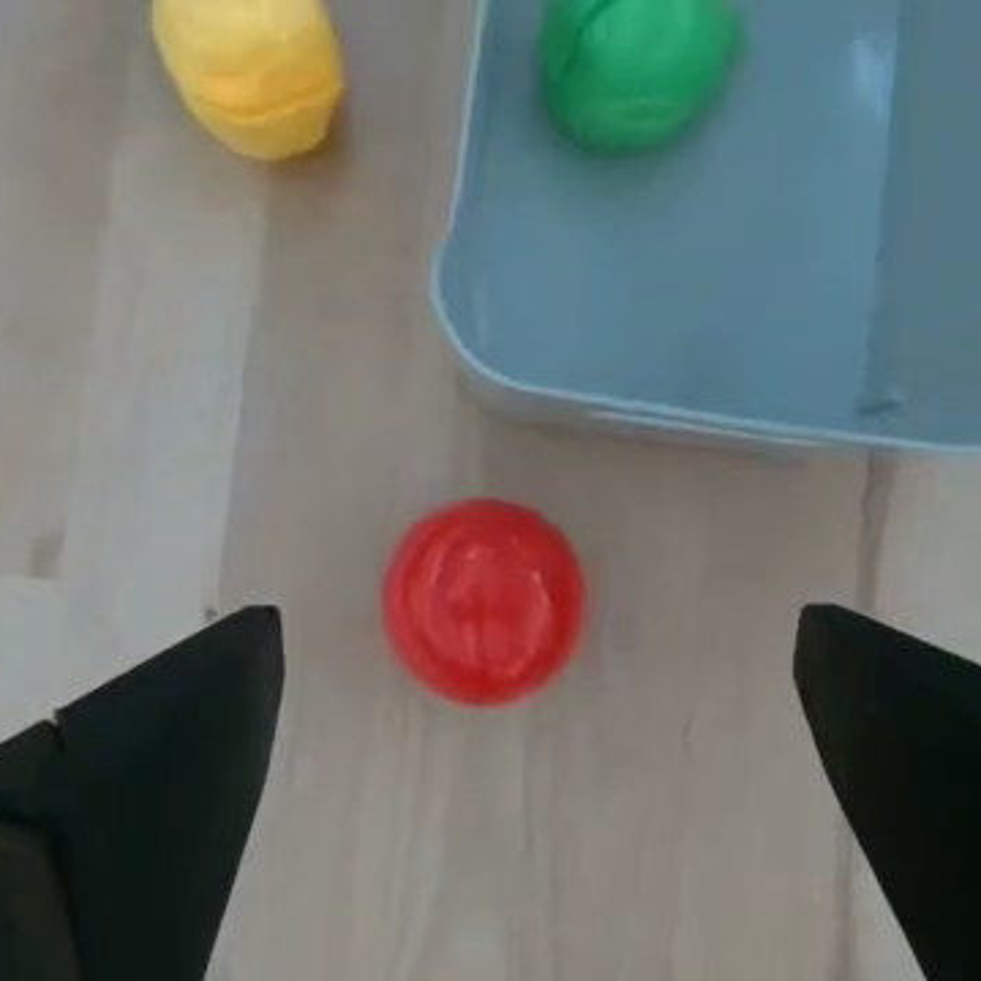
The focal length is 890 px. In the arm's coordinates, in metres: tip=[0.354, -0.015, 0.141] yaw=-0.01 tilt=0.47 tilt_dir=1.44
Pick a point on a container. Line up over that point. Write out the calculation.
Container: pixel (797, 282)
Spot straight below the gripper: (485, 630)
Offset right in the picture ≈ 0.098 m
Offset up in the picture ≈ 0.102 m
Picture right, in the arm's axes = (cos(yaw), sin(yaw)) = (cos(-0.01), sin(-0.01)) = (1.000, -0.010)
Picture up, in the arm's axes = (-sin(yaw), cos(yaw)) = (0.010, 1.000)
Move = offset right × picture right + offset up × picture up = 0.098 × (1.000, -0.010) + 0.102 × (0.010, 1.000) = (0.099, 0.101) m
Target = tip + move = (0.354, -0.015) + (0.099, 0.101) = (0.453, 0.086) m
Distance to move = √(0.099² + 0.101²) = 0.141 m
Lined up to begin with (within 0.02 m)? 0.141 ≥ 0.02, so no
